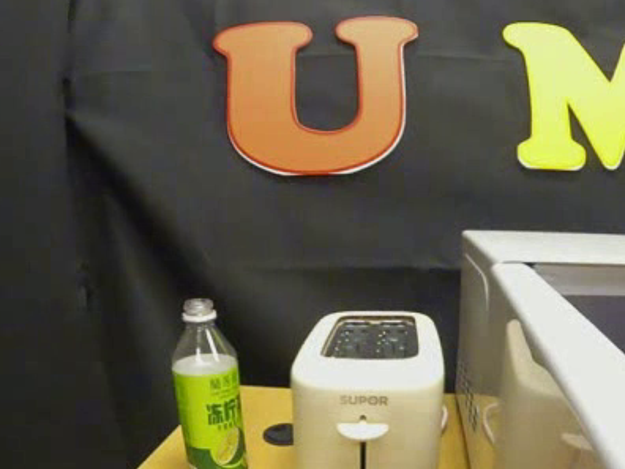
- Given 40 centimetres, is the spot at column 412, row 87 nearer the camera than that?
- no
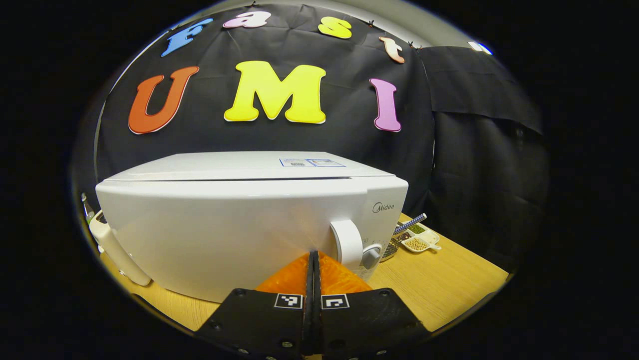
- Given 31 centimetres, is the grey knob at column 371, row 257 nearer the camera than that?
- yes
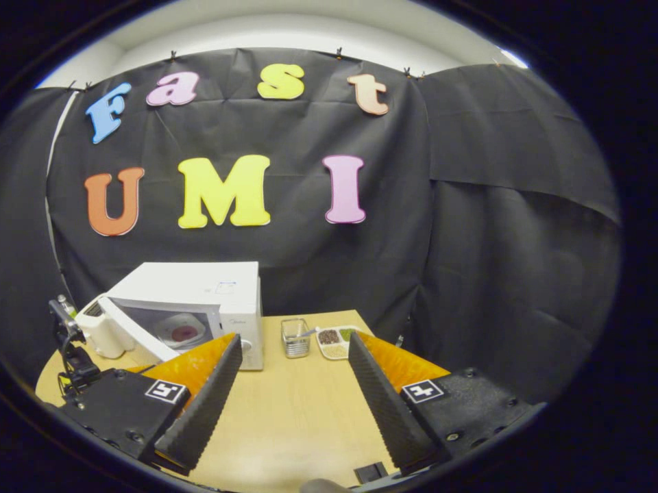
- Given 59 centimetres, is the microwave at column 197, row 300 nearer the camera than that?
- yes
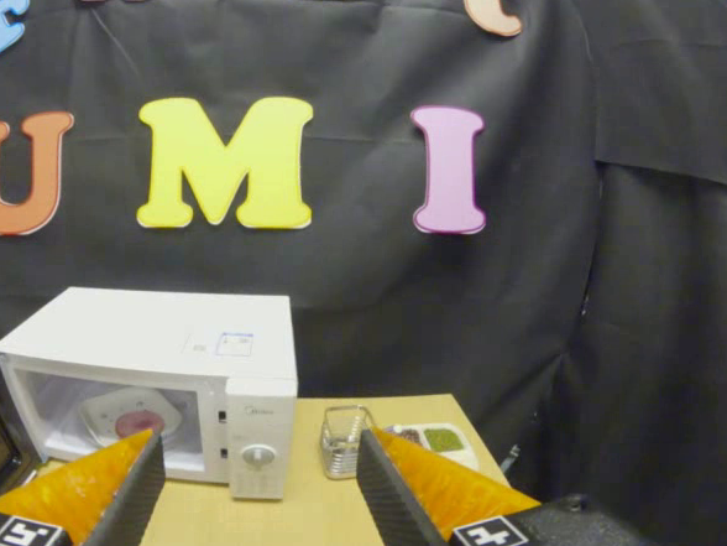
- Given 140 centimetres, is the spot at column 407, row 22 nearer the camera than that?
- yes
